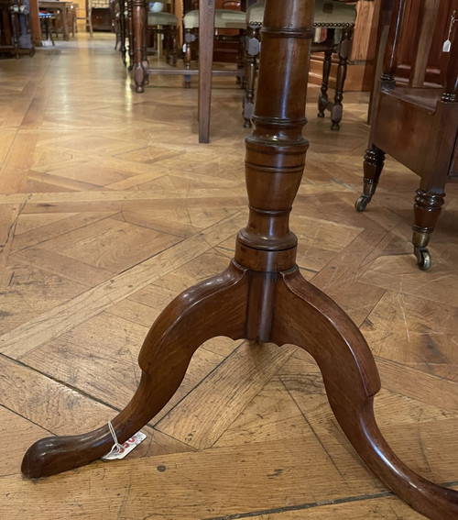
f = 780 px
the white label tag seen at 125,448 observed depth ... 0.773m.
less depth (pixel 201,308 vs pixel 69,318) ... Pixel 201,308.
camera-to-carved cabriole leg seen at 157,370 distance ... 0.753m.
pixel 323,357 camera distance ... 0.749m.
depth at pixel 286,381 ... 0.846m.
